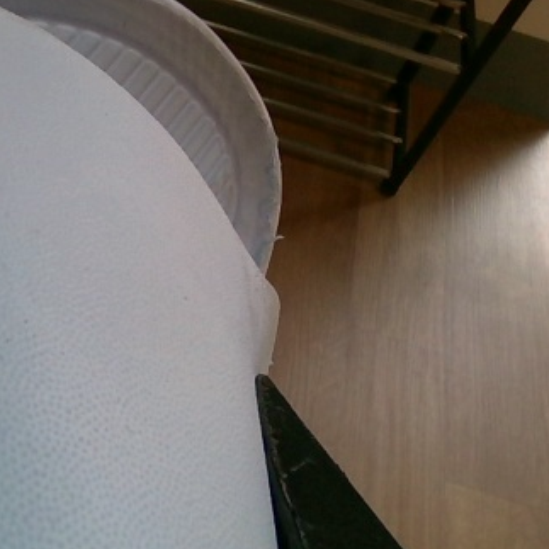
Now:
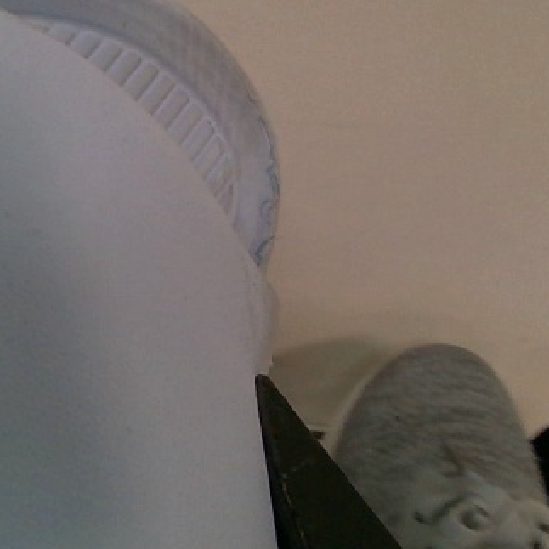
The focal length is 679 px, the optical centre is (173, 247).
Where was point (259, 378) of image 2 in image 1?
on the gripper
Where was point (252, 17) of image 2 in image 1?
out of view
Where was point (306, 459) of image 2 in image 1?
on the gripper
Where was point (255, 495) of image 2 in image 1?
on the gripper
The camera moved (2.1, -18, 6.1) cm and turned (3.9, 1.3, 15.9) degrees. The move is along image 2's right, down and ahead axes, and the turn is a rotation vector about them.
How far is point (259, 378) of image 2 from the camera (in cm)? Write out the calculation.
Match in image 1: it moves with the camera, so can't triangulate
Depth by eye ≈ 9.1 cm
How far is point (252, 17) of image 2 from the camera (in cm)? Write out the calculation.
Match in image 1: out of view, so can't triangulate
Depth by eye ≈ 22.6 cm
